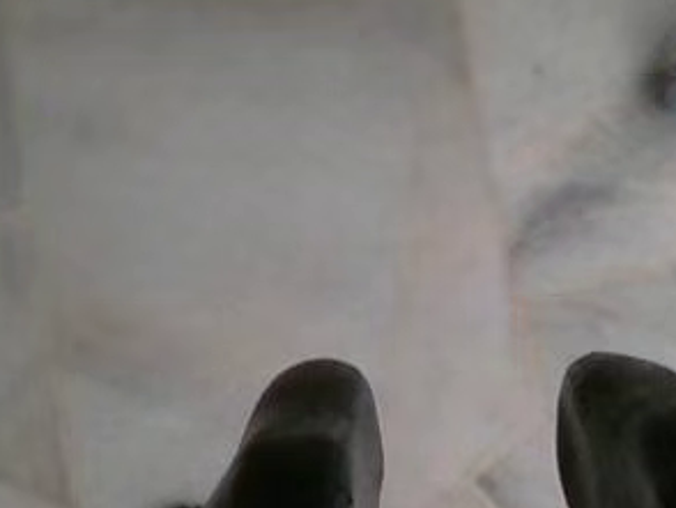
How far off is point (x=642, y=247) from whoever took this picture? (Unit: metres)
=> approximately 0.649 m
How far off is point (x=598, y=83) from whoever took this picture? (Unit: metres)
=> approximately 0.667 m
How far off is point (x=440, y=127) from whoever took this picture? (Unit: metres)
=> approximately 0.671 m
